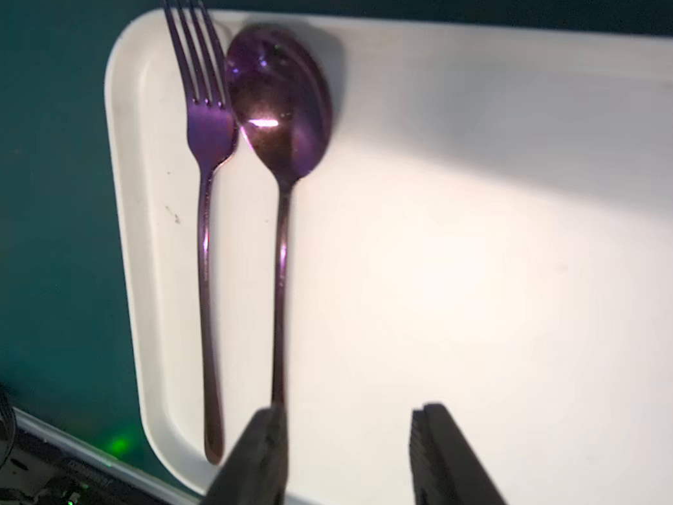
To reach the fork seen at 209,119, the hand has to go left.
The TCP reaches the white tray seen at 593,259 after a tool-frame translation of 7.7 centimetres right, 1.0 centimetres up and 5.6 centimetres forward.
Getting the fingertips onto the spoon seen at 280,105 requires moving 2.5 centimetres left, 5.0 centimetres up and 8.3 centimetres forward.
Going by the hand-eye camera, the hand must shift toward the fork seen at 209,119 up.
